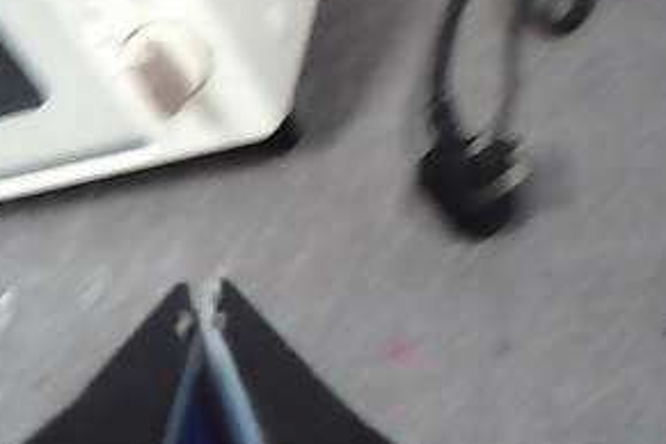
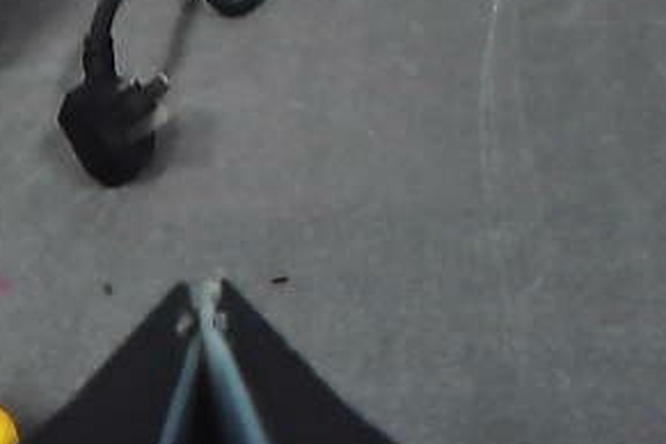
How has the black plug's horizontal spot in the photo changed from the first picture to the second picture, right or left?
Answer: Left
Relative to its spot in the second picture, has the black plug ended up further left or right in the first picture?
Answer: Right
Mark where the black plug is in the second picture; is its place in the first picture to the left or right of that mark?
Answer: Right
